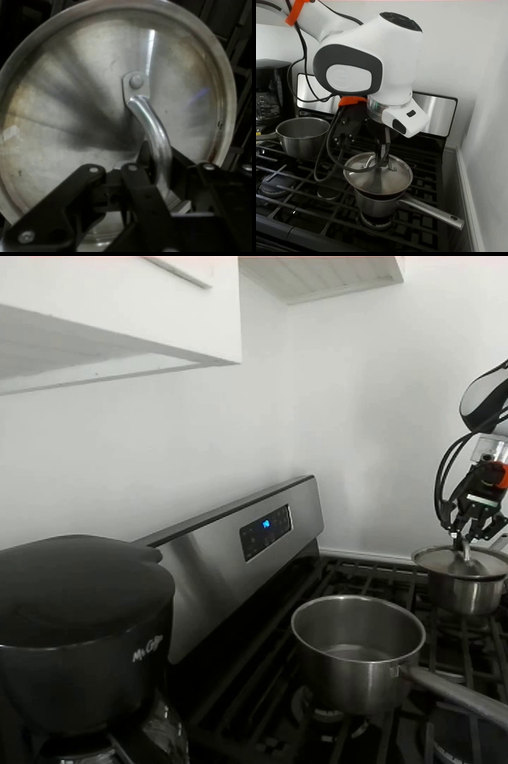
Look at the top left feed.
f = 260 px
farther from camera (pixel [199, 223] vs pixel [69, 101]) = Pixel [69, 101].
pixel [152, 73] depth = 177 mm.
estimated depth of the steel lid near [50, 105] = 162 mm.
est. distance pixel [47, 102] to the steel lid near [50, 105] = 3 mm.
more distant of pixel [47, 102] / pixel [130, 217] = Pixel [47, 102].
